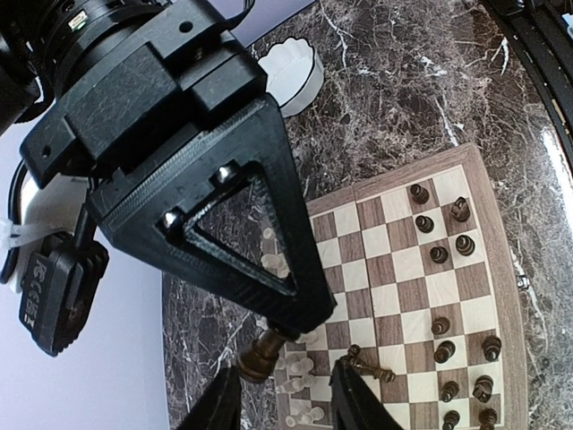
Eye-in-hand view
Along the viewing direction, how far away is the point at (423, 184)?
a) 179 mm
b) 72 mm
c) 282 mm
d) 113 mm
c) 282 mm
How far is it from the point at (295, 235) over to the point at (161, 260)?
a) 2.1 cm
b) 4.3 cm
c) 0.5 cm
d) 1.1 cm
b) 4.3 cm
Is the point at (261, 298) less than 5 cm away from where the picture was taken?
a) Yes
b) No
b) No
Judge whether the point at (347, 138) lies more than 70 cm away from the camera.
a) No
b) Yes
a) No
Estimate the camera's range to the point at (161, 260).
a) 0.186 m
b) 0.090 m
b) 0.090 m
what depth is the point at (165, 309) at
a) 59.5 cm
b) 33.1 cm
a) 59.5 cm
